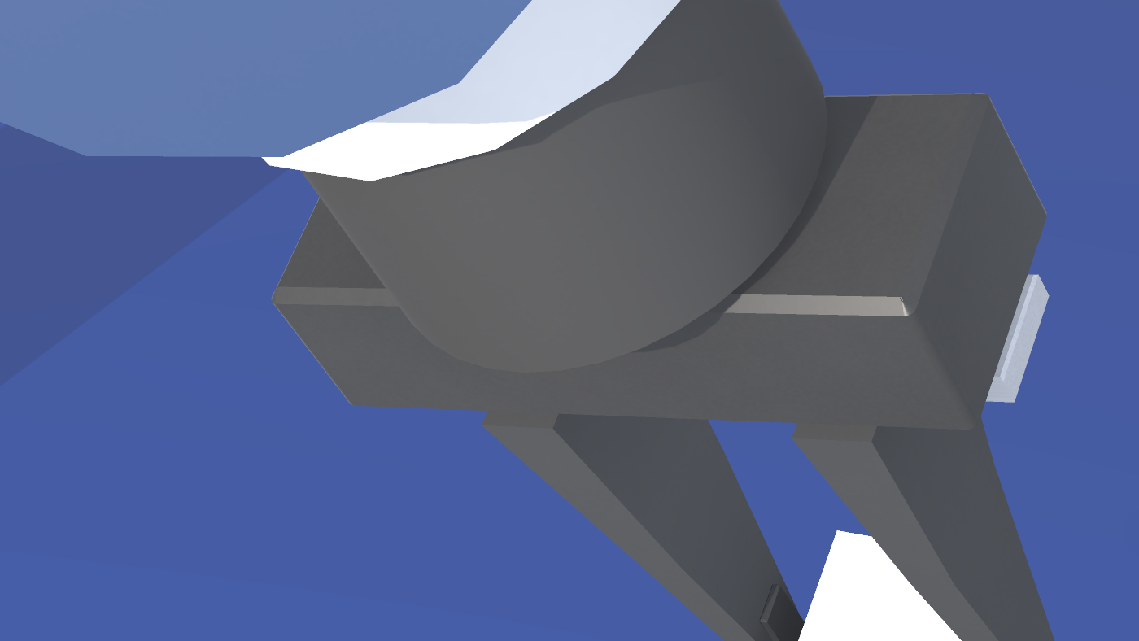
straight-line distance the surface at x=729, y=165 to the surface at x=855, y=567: 5.5 inches
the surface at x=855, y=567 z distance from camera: 22.3 inches
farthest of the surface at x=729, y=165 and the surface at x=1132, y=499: the surface at x=1132, y=499
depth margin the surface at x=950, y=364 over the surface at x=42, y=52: 3.1 inches
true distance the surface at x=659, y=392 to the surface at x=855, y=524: 21.5 inches
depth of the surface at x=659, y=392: 19.1 inches
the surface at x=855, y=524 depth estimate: 40.2 inches
